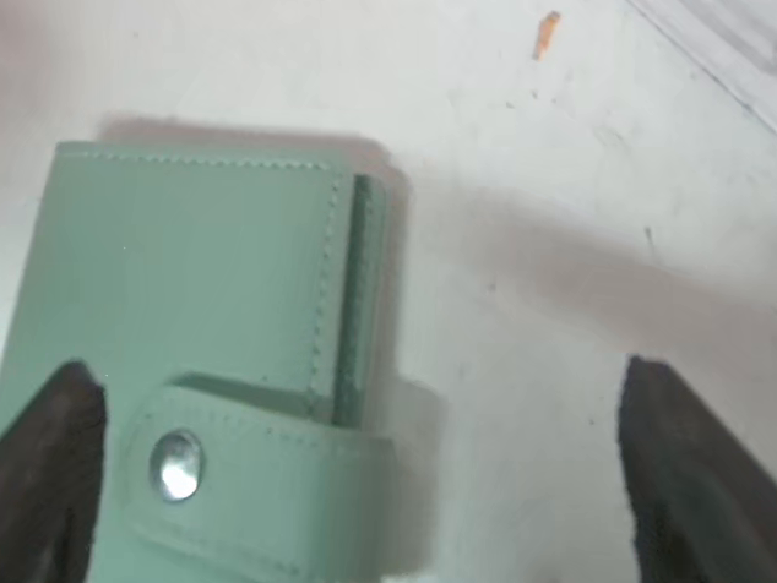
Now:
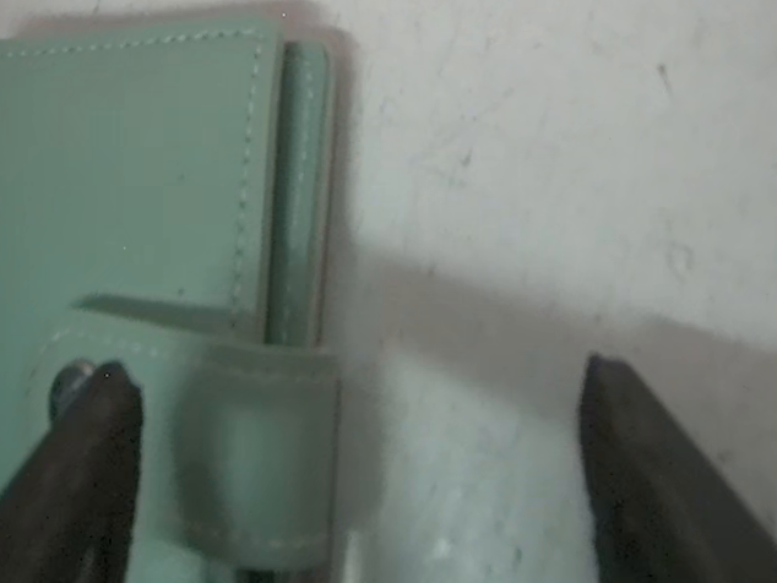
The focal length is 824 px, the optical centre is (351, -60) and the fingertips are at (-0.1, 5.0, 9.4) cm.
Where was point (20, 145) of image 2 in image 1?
[118, 238]
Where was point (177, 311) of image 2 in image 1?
[262, 393]
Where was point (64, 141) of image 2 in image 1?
[160, 240]
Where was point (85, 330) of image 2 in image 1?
[180, 404]
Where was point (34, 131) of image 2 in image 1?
[132, 228]
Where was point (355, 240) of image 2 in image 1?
[400, 342]
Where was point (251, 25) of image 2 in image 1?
[330, 160]
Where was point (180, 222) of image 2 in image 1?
[262, 319]
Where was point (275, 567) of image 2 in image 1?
out of view
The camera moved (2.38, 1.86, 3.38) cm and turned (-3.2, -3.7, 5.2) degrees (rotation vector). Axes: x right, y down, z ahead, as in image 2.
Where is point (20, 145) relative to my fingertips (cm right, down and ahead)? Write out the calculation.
Match in image 1: (118, 238)
Lens distortion: small
With the camera's turn undone = (118, 238) rotated by (3.2, 3.7, -5.2) degrees = (203, 200)
Parallax in x = 203 - 20 = 183 px
Pixels from centre = 203 - 351 = -148 px
Depth = (focal length * move right - pixels from centre * move ahead) / parallax = (824 * 2.38 - (-148) * 3.38) / 183 = (1961.12 - (-500.24)) / 183 = 2461.36 / 183 = 13.5 cm
Right of the camera: about -5.4 cm
Down from the camera: about 3.1 cm
From the fingertips = (right, down, depth) - fingertips = (-5.4, 3.1, 13.5) - (-0.1, 5.0, 9.4) = (-5.3, -1.9, 4.1) cm
Between the fingers? no
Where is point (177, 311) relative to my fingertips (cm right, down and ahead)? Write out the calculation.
Match in image 1: (262, 393)
Lens distortion: small
With the camera's turn undone = (262, 393) rotated by (3.2, 3.7, -5.2) degrees = (355, 337)
Parallax in x = 355 - 177 = 178 px
Pixels from centre = 355 - 351 = 4 px
Depth = (focal length * move right - pixels from centre * move ahead) / parallax = (824 * 2.38 - 4 * 3.38) / 178 = (1961.12 - 13.52) / 178 = 1947.6 / 178 = 10.9 cm
Right of the camera: about -2.3 cm
Down from the camera: about 4.6 cm
From the fingertips = (right, down, depth) - fingertips = (-2.3, 4.6, 10.9) - (-0.1, 5.0, 9.4) = (-2.2, -0.4, 1.5) cm
Between the fingers? no
